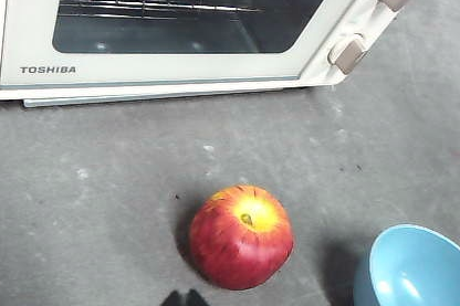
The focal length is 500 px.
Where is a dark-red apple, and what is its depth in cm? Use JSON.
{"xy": [242, 235], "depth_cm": 33.9}
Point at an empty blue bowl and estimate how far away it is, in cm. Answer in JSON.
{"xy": [430, 299], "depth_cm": 42.6}
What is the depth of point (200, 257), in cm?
35.6
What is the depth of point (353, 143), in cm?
54.6
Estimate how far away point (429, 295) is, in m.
0.428
